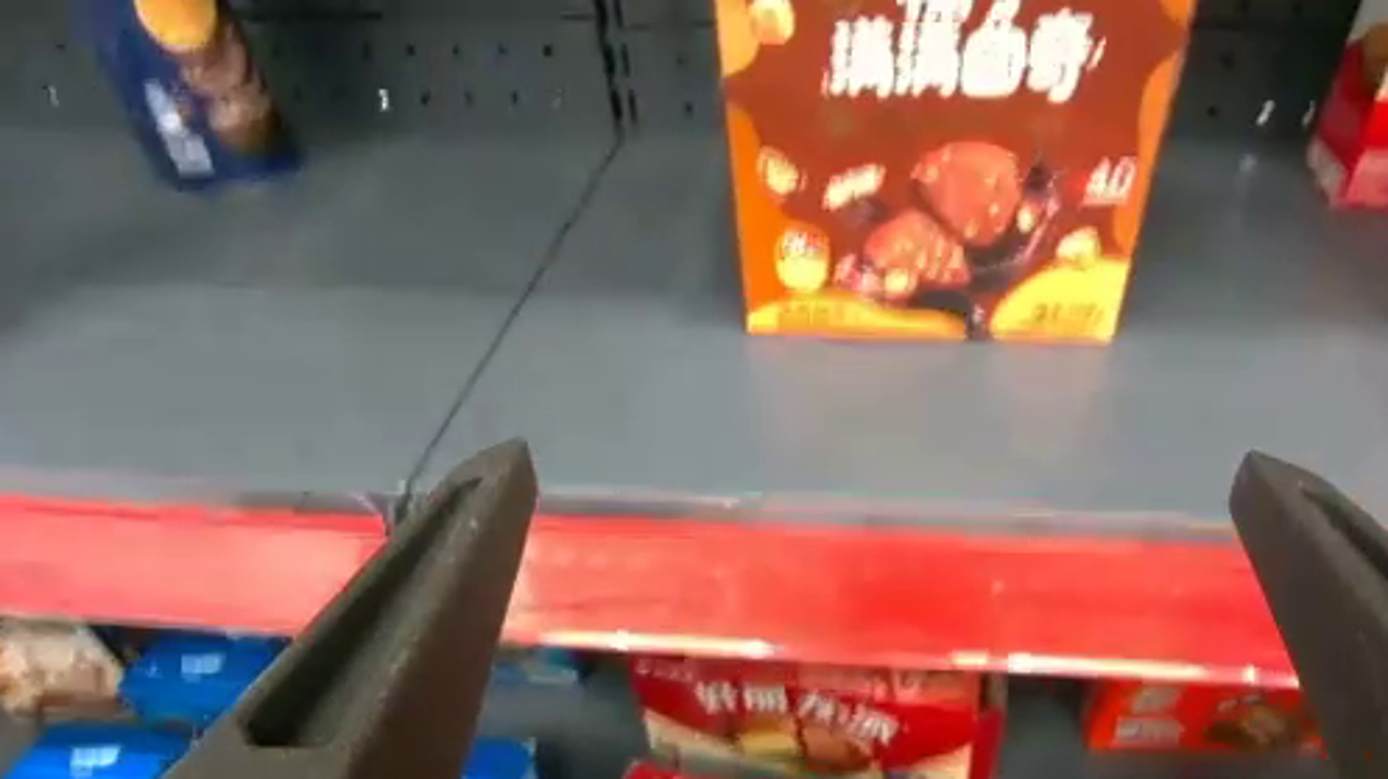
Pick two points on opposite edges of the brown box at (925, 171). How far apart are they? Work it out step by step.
Actual size ≈ 13.5 cm
Endpoints: (733, 171), (1152, 171)
Size in pixels = 1152 - 733 = 419 px
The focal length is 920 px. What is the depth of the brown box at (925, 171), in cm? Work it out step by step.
Depth = focal length · actual size / size in pixels = 920 · 13.5 / 419 = 29.6 cm
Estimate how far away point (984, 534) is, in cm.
27.4
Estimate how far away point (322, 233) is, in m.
0.421
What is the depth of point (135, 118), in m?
0.428
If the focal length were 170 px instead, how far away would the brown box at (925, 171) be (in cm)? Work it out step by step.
Depth = focal length · actual size / size in pixels = 170 · 13.5 / 419 = 5.5 cm
